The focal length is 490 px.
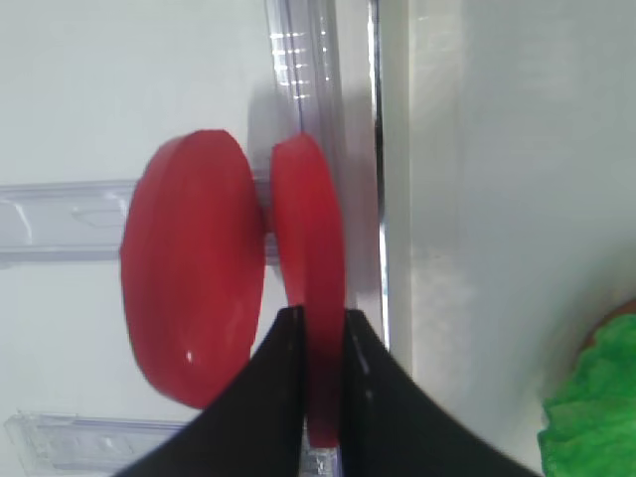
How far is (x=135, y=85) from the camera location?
6.91 inches

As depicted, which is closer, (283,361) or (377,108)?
(283,361)

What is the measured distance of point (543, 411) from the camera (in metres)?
0.18

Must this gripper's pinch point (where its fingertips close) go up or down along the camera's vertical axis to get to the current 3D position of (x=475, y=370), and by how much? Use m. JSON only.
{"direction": "down", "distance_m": 0.035}

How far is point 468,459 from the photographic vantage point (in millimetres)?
61

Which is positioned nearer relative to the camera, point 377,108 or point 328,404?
point 328,404

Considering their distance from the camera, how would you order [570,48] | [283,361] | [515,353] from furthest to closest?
[515,353]
[570,48]
[283,361]

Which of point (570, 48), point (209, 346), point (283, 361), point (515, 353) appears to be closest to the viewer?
point (283, 361)

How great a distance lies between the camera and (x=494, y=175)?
0.552ft

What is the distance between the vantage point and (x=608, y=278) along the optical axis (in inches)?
6.93

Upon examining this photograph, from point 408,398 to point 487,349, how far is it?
5.22 inches

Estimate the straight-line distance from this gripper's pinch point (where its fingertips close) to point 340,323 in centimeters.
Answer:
2.6

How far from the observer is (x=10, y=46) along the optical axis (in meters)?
0.18

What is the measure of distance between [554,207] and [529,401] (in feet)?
0.29

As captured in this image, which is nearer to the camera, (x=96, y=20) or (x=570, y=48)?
(x=570, y=48)

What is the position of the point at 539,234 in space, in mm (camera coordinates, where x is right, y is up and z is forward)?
(78, -6, 174)

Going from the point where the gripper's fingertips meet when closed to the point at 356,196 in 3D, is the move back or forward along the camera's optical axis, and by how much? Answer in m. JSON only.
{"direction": "forward", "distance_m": 0.056}

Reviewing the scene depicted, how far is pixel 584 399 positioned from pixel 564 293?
3.7 cm

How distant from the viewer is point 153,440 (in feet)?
0.81

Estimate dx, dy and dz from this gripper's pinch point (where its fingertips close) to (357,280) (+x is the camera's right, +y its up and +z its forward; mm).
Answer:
(14, 3, 71)

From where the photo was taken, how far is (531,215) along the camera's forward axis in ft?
0.56

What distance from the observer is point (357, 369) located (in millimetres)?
88

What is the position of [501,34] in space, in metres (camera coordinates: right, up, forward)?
(0.056, 0.056, 0.150)

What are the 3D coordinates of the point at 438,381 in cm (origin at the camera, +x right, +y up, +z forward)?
(5.1, -7.0, 20.8)

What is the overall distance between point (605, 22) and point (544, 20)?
17 mm

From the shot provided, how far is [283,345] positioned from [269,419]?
0.02 metres
